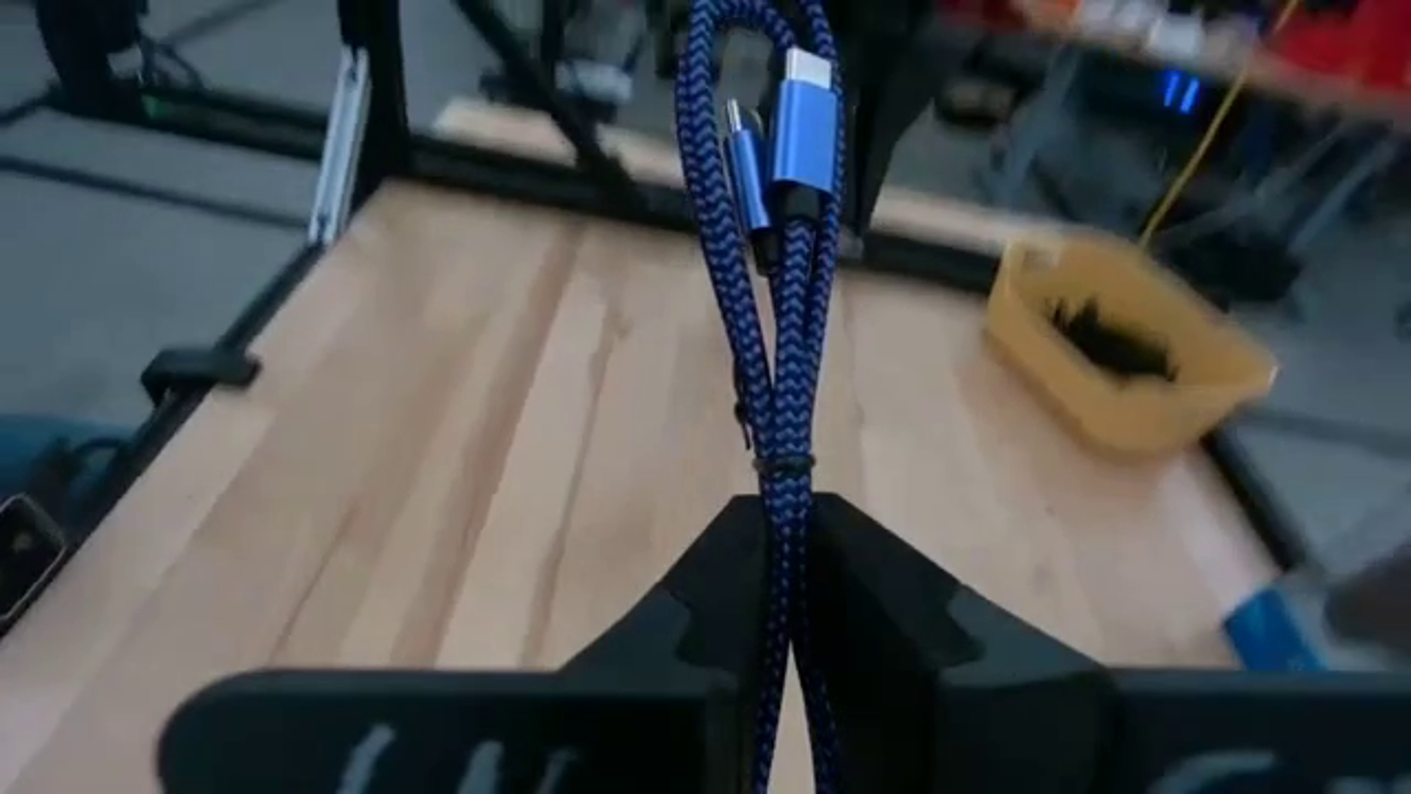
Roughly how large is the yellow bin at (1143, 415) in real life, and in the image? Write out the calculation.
Physical span: about 20.3 cm
Edge pixels: (1003, 255), (1215, 425)
Apparent span = sqrt((1215 - 1003)^2 + (425 - 255)^2) = 272 px
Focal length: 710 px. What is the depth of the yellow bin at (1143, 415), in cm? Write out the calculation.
Depth = focal length * physical span / apparent span = 710 * 20.3 / 272 = 53.0 cm
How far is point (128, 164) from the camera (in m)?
1.920
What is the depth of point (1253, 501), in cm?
51.9
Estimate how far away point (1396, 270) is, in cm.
316.4
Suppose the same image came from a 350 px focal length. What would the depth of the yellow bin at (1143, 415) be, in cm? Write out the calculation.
Depth = focal length * physical span / apparent span = 350 * 20.3 / 272 = 26.1 cm
